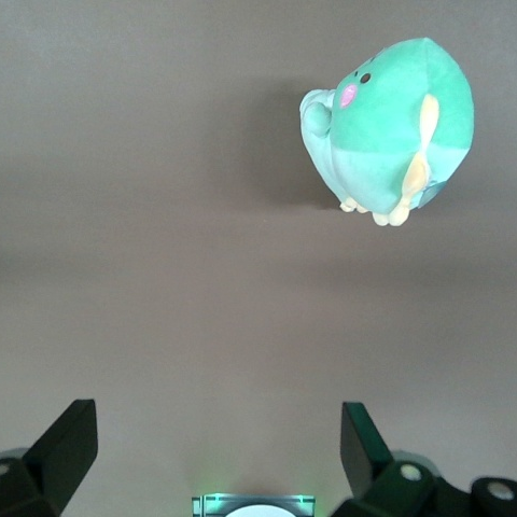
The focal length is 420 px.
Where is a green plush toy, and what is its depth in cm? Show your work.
Position in the image: (388, 137)
Edge pixels: (358, 66), (433, 197)
Size in the image = sqrt((433 - 358)^2 + (197 - 66)^2) = 151 px
Real size ≈ 11.2 cm
Depth = focal length * real size / size in the image = 420 * 11.2 / 151 = 31.2 cm
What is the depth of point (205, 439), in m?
0.614
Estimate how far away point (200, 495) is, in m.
0.658
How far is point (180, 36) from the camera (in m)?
0.417
